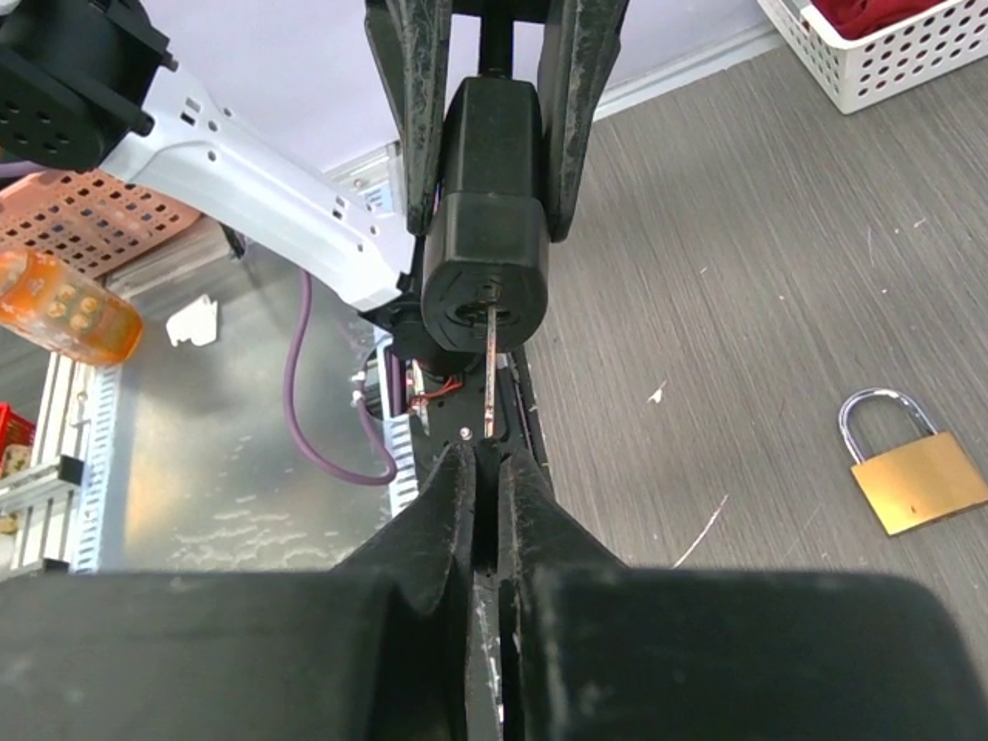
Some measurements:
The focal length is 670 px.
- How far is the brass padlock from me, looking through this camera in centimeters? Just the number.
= 43
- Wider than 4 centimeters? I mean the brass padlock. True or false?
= True
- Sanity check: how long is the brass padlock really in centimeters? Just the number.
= 10
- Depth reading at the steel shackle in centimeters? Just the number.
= 48
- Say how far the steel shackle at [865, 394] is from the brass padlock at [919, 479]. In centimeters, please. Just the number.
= 7
